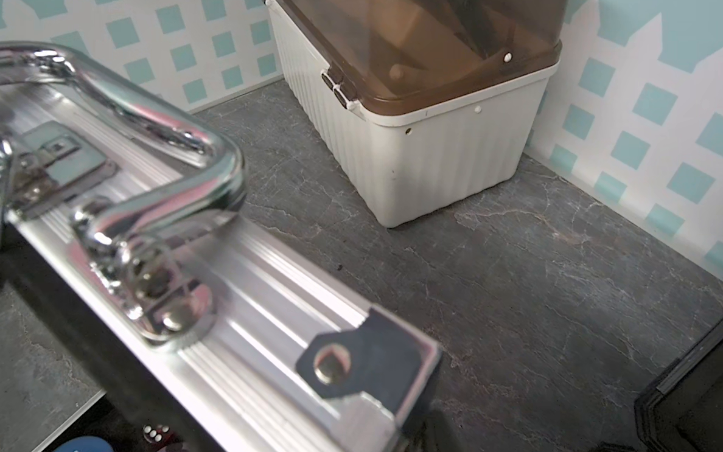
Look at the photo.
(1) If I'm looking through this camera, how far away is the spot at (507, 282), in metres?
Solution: 0.365m
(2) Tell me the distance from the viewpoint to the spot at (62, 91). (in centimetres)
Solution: 13.7cm
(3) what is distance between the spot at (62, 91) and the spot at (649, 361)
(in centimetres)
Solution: 39.3cm
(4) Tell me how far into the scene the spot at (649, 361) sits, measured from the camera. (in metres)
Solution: 0.313m
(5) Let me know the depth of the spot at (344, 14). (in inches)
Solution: 12.2in
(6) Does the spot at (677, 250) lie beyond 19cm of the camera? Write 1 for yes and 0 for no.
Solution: 1
